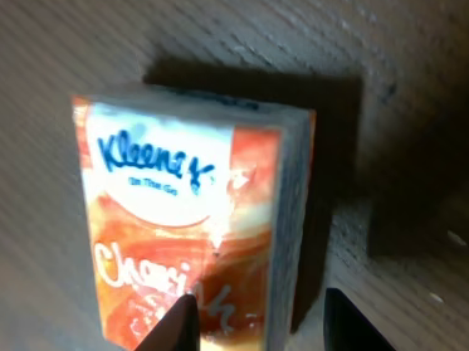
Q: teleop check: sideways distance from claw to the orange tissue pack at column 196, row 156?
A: My estimate is 0.4 in left.
